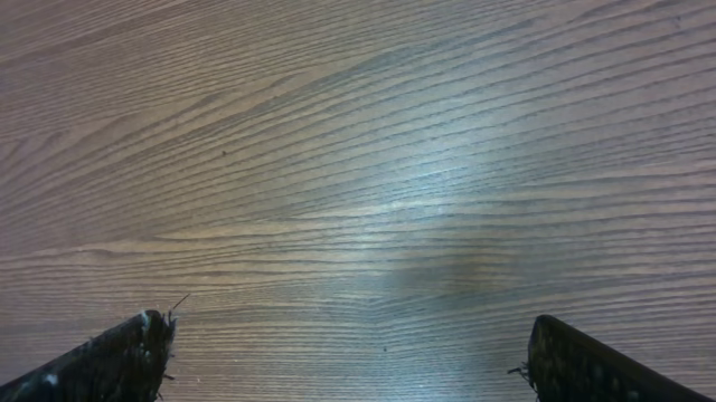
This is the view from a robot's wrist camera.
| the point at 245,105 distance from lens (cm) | 31.7 |
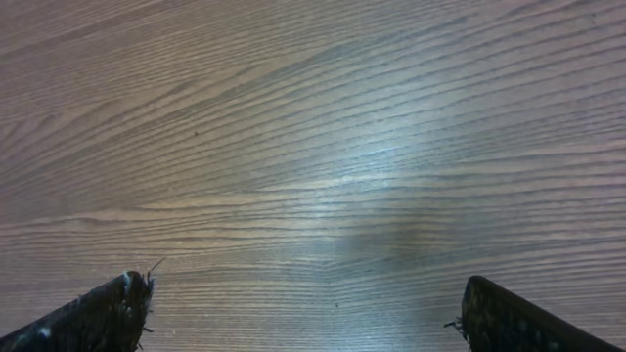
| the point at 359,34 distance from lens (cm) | 28.3 |
